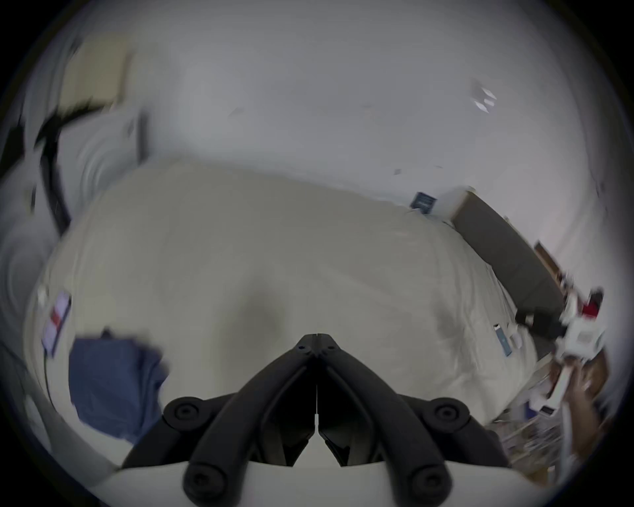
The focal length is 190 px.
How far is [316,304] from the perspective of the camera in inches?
17.00

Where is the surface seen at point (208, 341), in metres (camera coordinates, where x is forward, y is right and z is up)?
(0.298, -0.209, -0.168)

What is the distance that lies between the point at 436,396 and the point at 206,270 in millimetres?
630

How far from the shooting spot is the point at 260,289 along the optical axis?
42.2cm

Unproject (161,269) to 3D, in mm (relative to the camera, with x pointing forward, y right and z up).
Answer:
(377, -404, -39)

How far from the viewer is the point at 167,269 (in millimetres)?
384

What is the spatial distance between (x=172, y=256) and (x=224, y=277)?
0.178 metres

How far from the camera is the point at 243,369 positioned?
0.916ft

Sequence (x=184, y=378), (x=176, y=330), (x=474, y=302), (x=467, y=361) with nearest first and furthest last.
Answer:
(x=184, y=378) < (x=176, y=330) < (x=467, y=361) < (x=474, y=302)

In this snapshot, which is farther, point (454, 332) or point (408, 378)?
point (454, 332)

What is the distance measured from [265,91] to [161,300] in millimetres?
815

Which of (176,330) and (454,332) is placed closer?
(176,330)

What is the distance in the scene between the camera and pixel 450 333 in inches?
17.11

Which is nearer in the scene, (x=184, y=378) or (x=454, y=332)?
(x=184, y=378)

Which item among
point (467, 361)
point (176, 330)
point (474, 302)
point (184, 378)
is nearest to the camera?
point (184, 378)

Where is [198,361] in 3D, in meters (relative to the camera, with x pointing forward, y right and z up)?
(0.262, -0.217, -0.197)

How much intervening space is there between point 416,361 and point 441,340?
12.7 cm

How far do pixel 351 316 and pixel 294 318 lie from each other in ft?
0.442

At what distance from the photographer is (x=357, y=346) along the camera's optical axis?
36.8 centimetres

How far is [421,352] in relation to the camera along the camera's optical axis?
37.7 cm

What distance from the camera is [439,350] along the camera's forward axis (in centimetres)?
38.7

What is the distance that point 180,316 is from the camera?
0.313 metres

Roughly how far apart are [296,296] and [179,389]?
0.324 meters
